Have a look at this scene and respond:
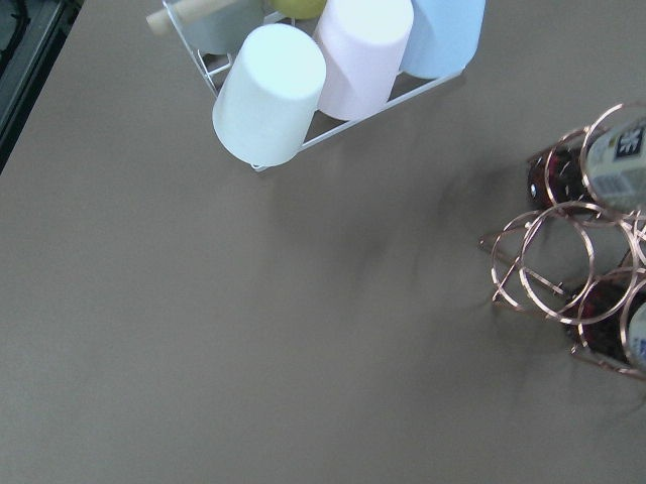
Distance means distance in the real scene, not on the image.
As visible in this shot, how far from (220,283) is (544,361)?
0.284 meters

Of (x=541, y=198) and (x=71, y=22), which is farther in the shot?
(x=71, y=22)

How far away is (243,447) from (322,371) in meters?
0.094

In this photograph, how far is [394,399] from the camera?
1.316 feet

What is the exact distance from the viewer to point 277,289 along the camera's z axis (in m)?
0.404

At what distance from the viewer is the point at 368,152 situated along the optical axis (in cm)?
40.2

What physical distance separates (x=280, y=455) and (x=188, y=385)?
9.9 centimetres

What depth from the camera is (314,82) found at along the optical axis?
26.4 centimetres

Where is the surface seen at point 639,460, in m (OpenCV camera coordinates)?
(0.268, 0.183, 0.395)

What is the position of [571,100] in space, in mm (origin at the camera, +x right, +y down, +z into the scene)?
(211, -123, 398)

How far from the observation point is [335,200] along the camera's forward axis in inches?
15.84

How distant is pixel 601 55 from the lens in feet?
1.307

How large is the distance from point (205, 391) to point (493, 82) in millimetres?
362

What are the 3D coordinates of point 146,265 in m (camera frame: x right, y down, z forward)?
(-0.153, 0.018, 0.408)

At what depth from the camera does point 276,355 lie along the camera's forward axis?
40.4 centimetres

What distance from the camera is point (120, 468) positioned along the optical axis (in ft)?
1.336

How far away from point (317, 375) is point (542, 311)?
19.8cm

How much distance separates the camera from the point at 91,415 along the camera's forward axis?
408mm

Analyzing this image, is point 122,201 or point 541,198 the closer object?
point 541,198

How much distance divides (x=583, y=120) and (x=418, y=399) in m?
0.277
